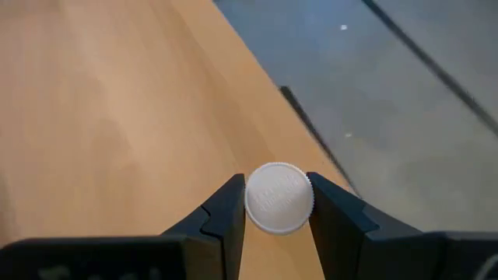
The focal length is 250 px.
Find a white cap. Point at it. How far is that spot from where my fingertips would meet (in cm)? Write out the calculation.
Where the fingertips would meet: pixel (278, 183), depth ≈ 10.9 cm
White cap: pixel (278, 190), depth ≈ 9.3 cm
Ahead = object depth − fingertip depth = 9.3 − 10.9 = -1.6 cm
Right of the fingertips ≈ -0.1 cm
Down from the fingertips ≈ 0.0 cm
Distance = √(ahead² + right² + down²) = √((-1.6)² + (-0.1)² + 0.0²) = 1.6 cm
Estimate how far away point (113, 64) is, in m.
0.20
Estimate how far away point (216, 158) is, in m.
0.18
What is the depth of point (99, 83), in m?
0.19
